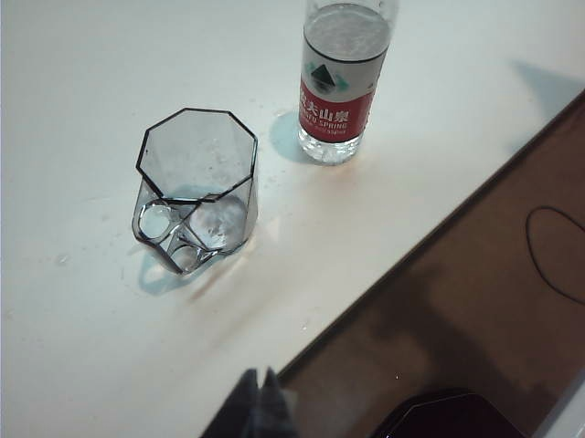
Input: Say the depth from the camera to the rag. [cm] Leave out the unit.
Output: Not in this picture
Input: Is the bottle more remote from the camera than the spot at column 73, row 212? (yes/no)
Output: No
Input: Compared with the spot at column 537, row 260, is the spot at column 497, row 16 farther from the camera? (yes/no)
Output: No
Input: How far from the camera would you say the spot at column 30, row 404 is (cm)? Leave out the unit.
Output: 29.7
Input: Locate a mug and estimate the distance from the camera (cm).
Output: column 196, row 191, 38.0 centimetres
